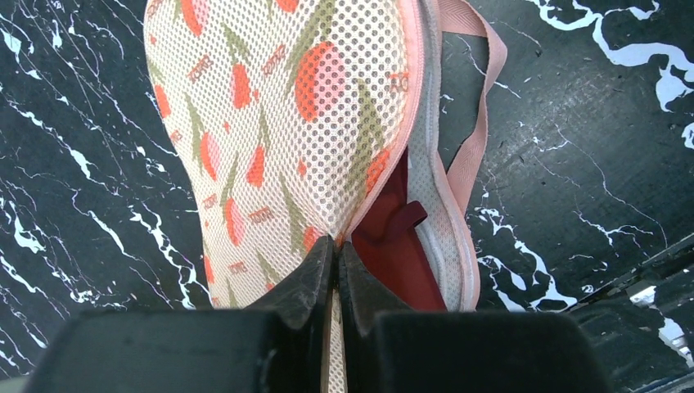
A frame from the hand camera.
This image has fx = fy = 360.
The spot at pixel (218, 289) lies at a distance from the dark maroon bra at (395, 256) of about 12 centimetres.
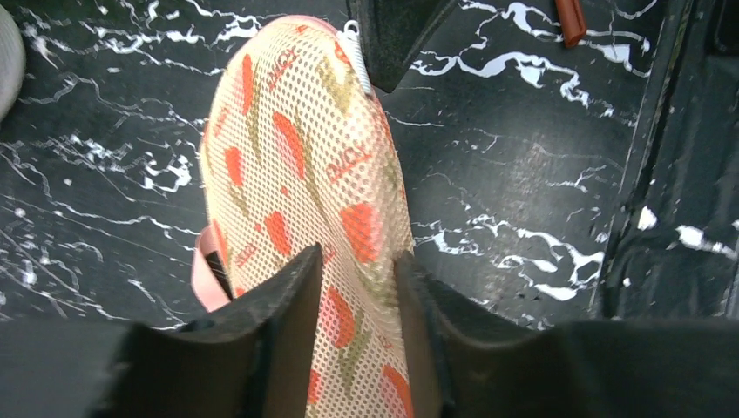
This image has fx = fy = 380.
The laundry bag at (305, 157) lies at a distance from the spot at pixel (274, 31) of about 6 centimetres.
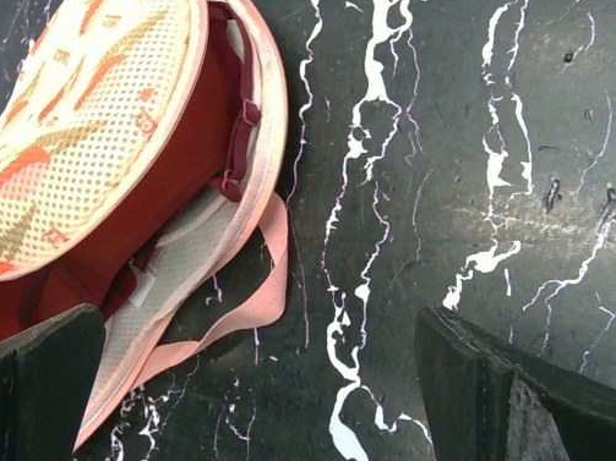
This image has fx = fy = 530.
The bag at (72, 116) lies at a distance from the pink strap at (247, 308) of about 12 centimetres.
